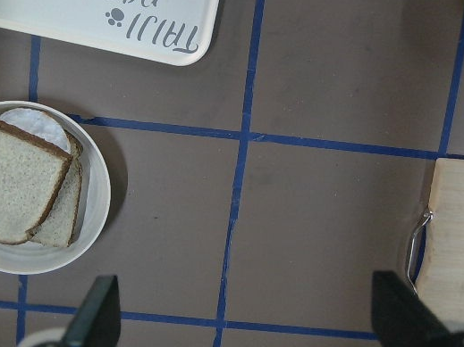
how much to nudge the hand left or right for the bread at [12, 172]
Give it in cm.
Left 22.5 centimeters.
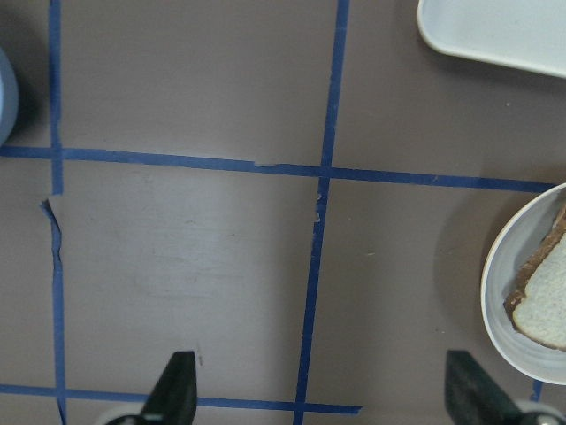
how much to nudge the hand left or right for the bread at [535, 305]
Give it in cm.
Right 21.0 centimeters.
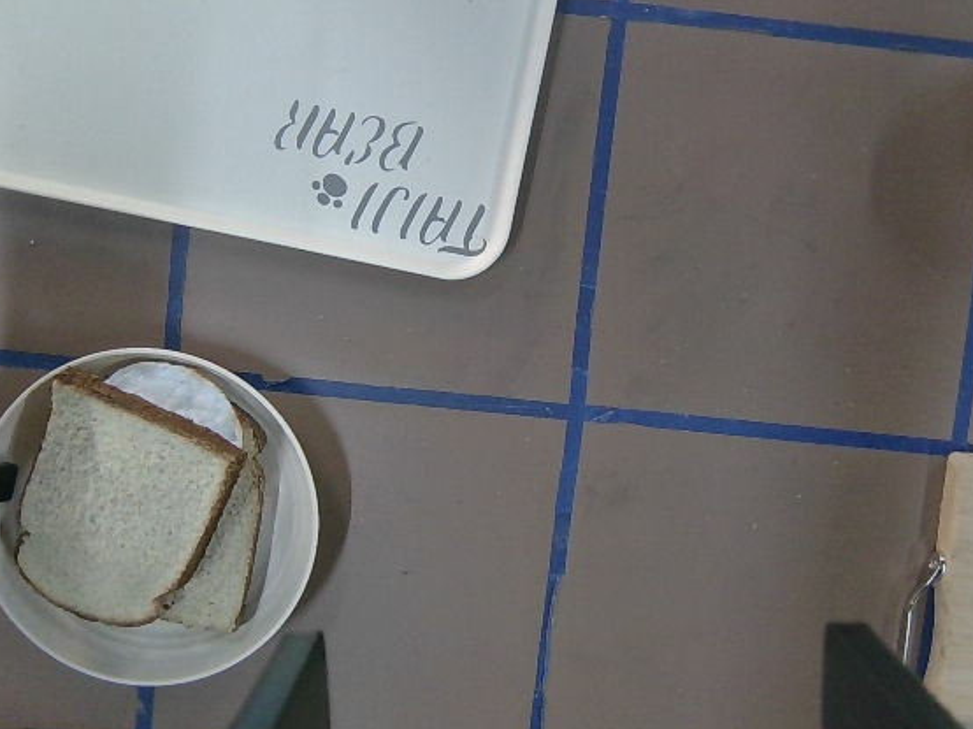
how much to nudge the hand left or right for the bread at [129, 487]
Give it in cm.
Left 22.3 centimeters.
